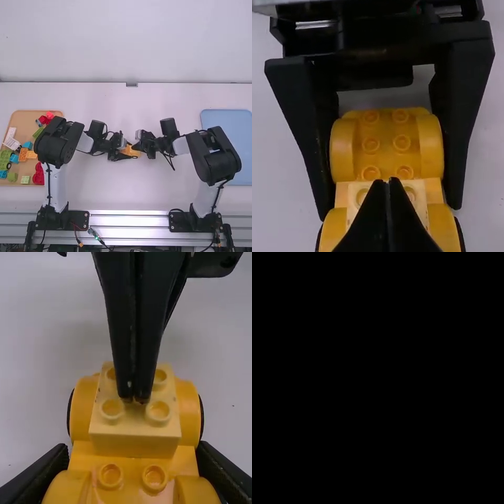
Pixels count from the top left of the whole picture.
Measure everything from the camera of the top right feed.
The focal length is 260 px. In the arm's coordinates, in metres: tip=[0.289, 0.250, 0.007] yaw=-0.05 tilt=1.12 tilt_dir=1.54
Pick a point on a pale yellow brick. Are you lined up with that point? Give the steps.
Pale yellow brick: pixel (432, 188)
Going straight down, the gripper lands at: (391, 223)
Error right in the image ≈ 0.020 m
Error up in the image ≈ 0.009 m
Image right, in the arm's axes = (cos(yaw), sin(yaw)) = (cos(-0.05), sin(-0.05)) = (0.999, -0.050)
Image up, in the arm's axes = (-sin(yaw), cos(yaw)) = (0.050, 0.999)
Move = error right × image right + error up × image up = 0.020 × (0.999, -0.050) + 0.009 × (0.050, 0.999) = (0.020, 0.008) m
New position = tip + move = (0.289, 0.250) + (0.020, 0.008) = (0.309, 0.258) m
Distance to move = √(0.020² + 0.008²) = 0.022 m
Lined up (within 0.02 m)? 0.022 ≥ 0.02, so no
